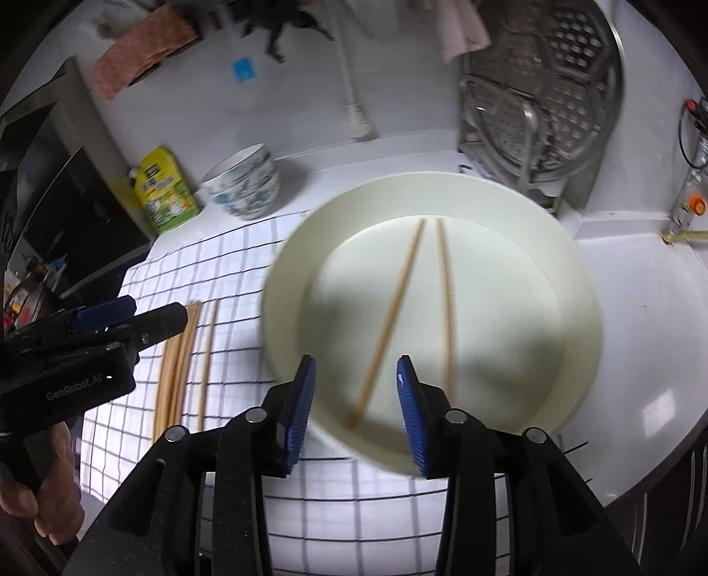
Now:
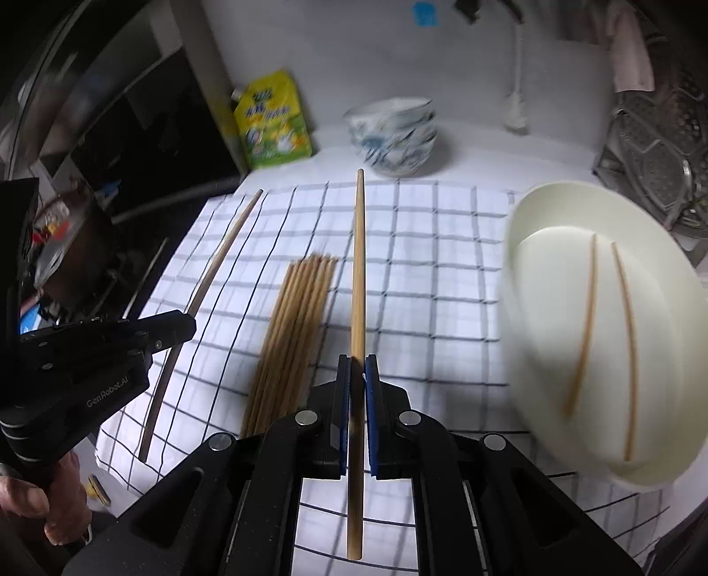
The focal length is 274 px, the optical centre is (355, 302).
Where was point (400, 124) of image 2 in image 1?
[235, 177]
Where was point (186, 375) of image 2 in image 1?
[124, 406]
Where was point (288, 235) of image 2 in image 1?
[177, 288]
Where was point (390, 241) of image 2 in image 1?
[239, 278]
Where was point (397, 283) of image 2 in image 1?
[242, 310]
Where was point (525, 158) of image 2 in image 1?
[378, 162]
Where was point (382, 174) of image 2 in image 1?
[242, 219]
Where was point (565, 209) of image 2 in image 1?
[379, 206]
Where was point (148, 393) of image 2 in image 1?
[105, 425]
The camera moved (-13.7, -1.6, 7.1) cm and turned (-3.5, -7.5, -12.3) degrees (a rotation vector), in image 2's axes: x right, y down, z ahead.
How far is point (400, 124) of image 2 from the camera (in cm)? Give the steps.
In image 1: (235, 177)
Lens distortion: too large to triangulate
Depth by eye ≈ 27.1 cm
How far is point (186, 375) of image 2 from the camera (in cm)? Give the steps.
In image 1: (124, 406)
Lens distortion: too large to triangulate
Depth by eye ≈ 24.5 cm
